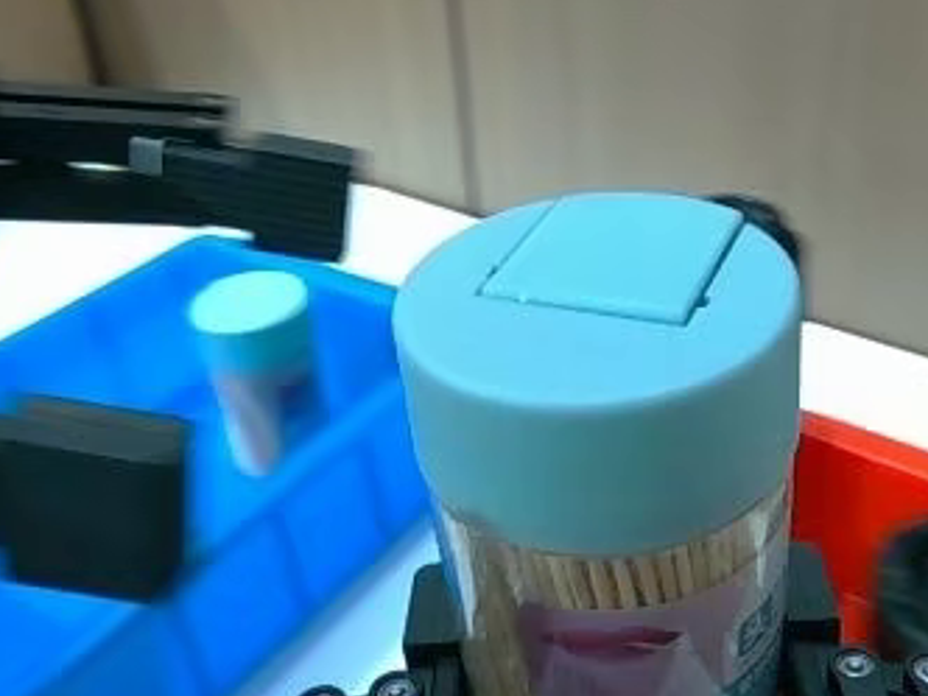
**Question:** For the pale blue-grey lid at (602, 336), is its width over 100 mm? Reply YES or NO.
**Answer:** NO

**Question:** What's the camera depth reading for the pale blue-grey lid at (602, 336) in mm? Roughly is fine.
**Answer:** 113 mm

